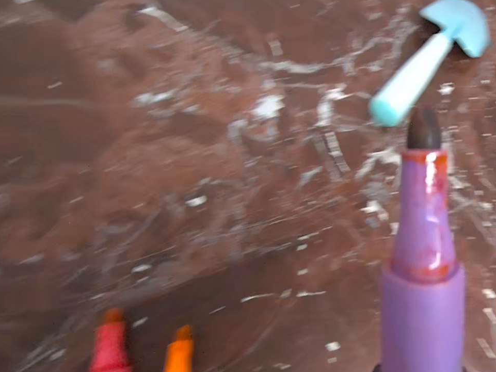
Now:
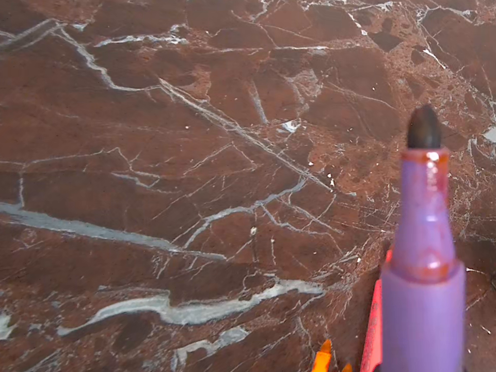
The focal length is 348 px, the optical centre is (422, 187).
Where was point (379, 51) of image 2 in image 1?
[58, 25]
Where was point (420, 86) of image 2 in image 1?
[143, 65]
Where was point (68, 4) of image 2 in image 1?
out of view
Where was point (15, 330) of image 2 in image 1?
out of view
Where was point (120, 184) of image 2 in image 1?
out of view
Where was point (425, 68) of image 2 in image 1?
[149, 36]
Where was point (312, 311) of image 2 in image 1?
out of view
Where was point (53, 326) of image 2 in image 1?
out of view
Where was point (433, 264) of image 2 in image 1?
moved
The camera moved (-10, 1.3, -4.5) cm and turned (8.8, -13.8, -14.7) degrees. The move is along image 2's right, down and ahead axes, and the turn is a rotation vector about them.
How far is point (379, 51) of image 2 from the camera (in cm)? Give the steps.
Same point in image 1: (58, 25)
Lens distortion: small, but non-square pixels can throw off triangulation
Estimated depth ≈ 31.9 cm
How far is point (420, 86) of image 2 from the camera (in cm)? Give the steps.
Same point in image 1: (143, 65)
Lens distortion: small, but non-square pixels can throw off triangulation
Estimated depth ≈ 31.6 cm
